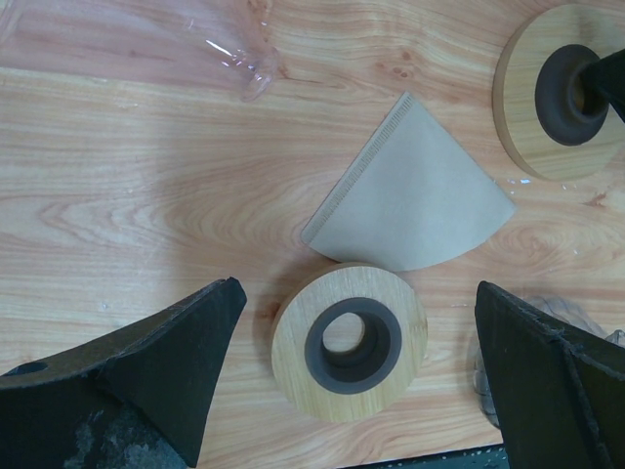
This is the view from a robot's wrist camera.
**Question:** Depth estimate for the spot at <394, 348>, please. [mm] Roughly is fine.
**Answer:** 260 mm

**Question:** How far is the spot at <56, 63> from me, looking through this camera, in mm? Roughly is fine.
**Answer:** 218 mm

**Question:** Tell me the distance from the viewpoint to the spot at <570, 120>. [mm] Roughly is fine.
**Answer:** 276 mm

